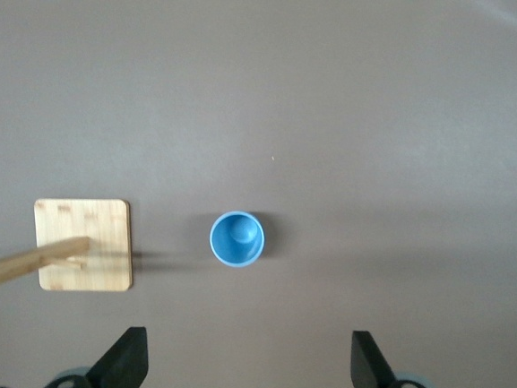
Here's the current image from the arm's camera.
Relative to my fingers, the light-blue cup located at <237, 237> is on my left.
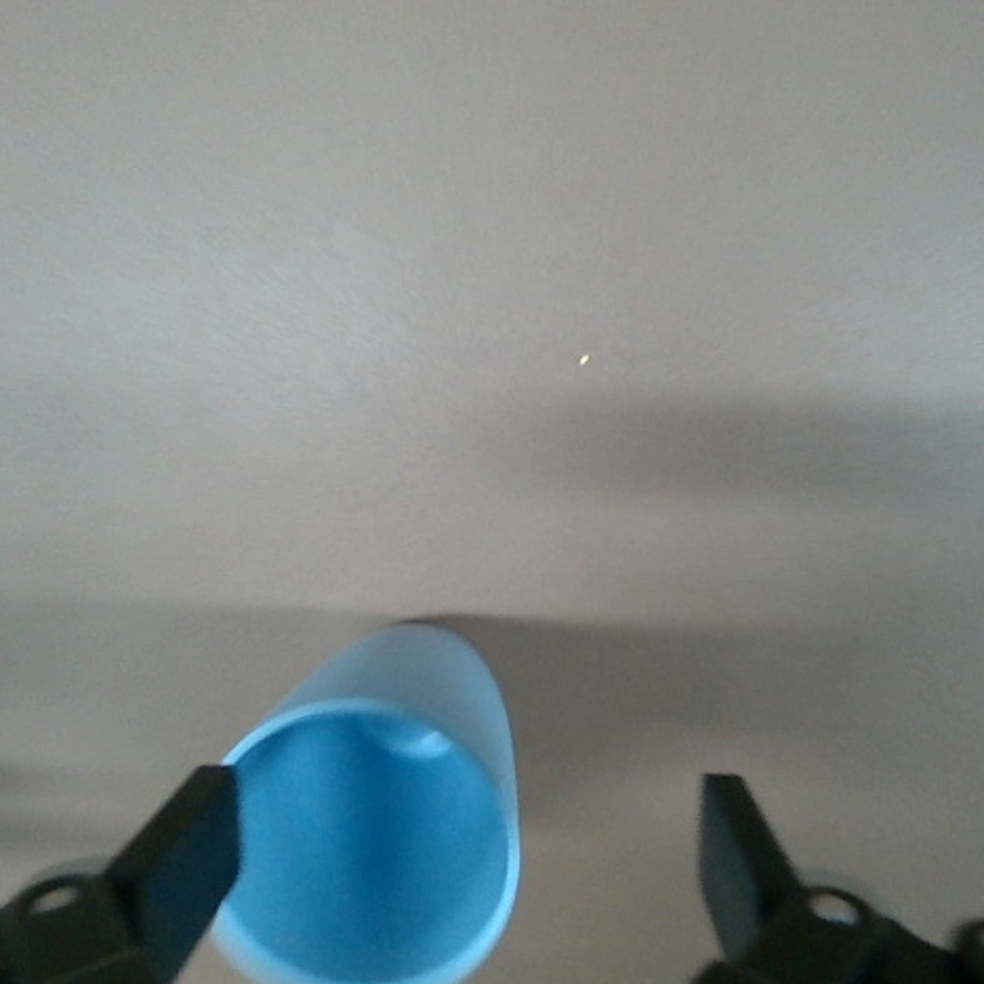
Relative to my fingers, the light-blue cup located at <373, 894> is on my left.
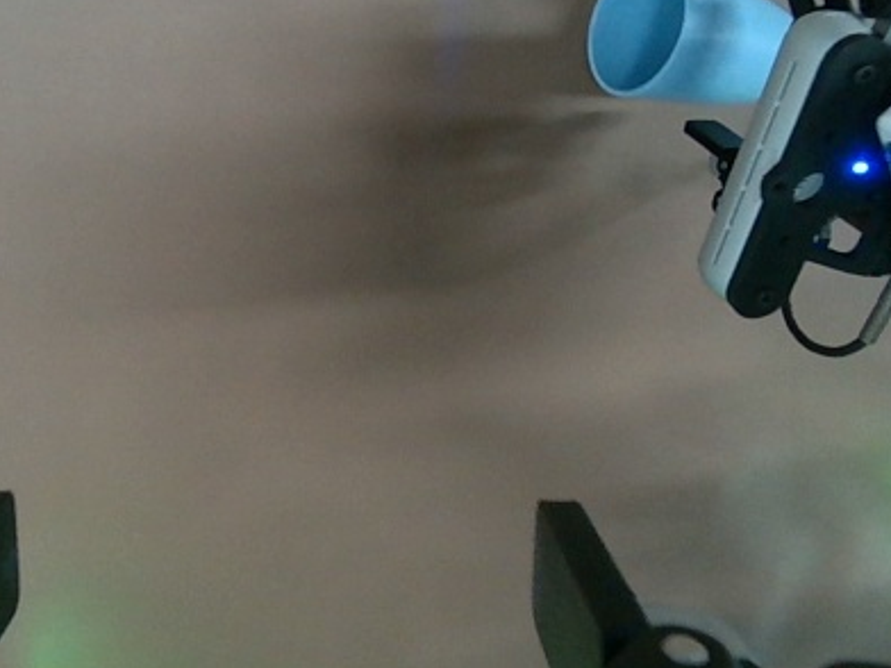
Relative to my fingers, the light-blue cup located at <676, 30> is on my right.
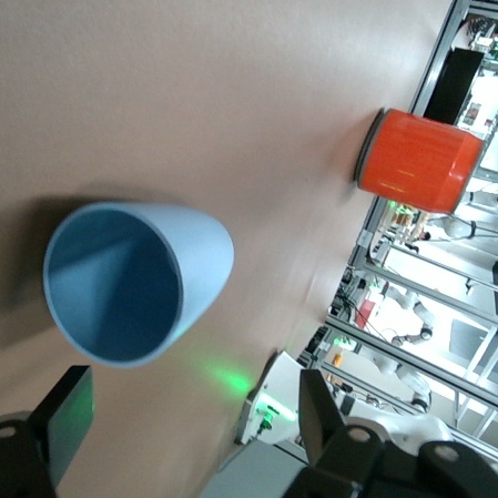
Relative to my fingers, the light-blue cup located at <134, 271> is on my left.
